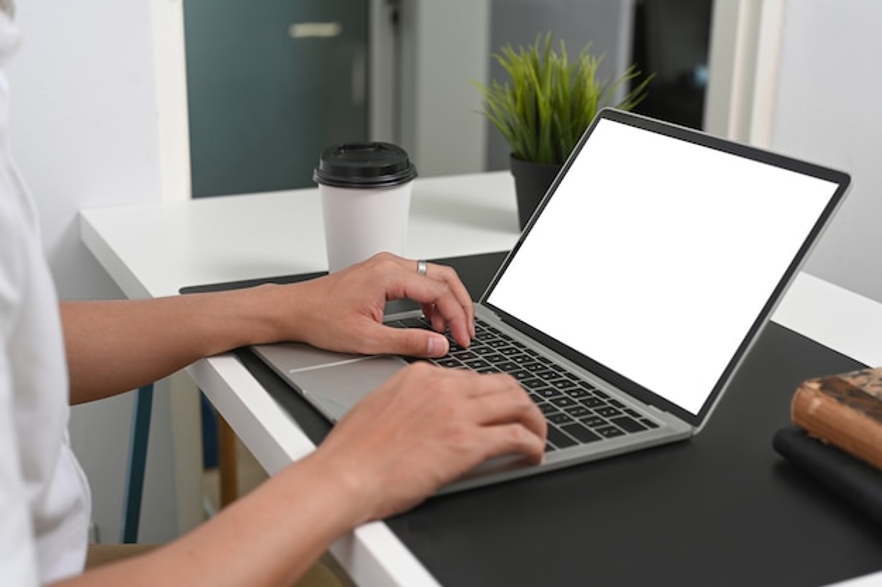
What is the longest measurement of the black plastic cup lid seen at <364, 165>? Tell me briefly.
0.3ft, roughly.

What's the minimum gripper opening that fits around the disposable coffee cup seen at <364, 200>? Tell me briefly.
roughly 0.3ft

Of the disposable coffee cup seen at <364, 200> and the laptop seen at <620, 290>, which one is farther from the camera? Tell me briefly.
I'd go with the disposable coffee cup.

Camera-wise, the black plastic cup lid seen at <364, 165> or the laptop keyboard seen at <543, 386>, which is closer? Tell me briefly.
The closer one is the laptop keyboard.

